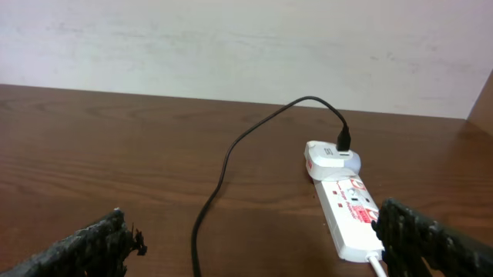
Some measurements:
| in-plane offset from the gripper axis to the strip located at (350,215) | right by 0.124 m, down by 0.133 m |
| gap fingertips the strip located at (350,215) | 0.240 m |
